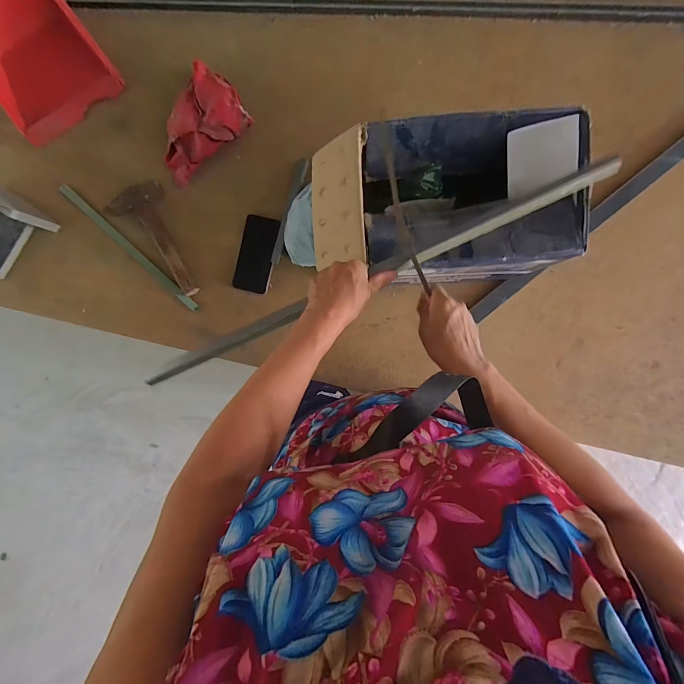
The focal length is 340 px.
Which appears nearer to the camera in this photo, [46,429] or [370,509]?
[370,509]

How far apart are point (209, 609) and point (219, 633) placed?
0.013 meters

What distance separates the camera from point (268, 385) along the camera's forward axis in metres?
0.352

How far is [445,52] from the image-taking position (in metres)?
0.661

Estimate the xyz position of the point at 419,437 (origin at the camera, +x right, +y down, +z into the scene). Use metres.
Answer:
(0.076, 0.093, 0.328)

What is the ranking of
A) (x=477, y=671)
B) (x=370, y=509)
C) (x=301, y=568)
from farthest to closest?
(x=370, y=509) → (x=301, y=568) → (x=477, y=671)

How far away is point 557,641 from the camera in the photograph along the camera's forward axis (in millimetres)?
152

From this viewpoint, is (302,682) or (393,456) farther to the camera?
(393,456)

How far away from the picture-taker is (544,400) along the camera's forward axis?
0.699 meters

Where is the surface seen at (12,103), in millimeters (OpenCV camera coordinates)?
(-639, -462, 653)

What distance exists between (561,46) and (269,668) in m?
1.000

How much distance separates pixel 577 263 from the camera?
0.670 meters

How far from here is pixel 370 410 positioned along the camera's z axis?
1.212 ft

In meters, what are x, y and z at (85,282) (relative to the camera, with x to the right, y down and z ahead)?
(-0.558, -0.128, 0.732)

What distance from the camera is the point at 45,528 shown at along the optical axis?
1.305 m

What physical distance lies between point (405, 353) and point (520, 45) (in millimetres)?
646

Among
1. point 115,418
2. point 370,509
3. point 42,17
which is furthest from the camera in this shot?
point 115,418

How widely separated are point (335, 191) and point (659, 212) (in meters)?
0.650

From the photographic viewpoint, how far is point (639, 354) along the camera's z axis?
2.260ft

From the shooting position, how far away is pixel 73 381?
1.279 meters

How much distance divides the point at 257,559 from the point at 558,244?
0.509 m

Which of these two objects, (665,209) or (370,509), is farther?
(665,209)

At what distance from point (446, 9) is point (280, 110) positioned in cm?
36.6
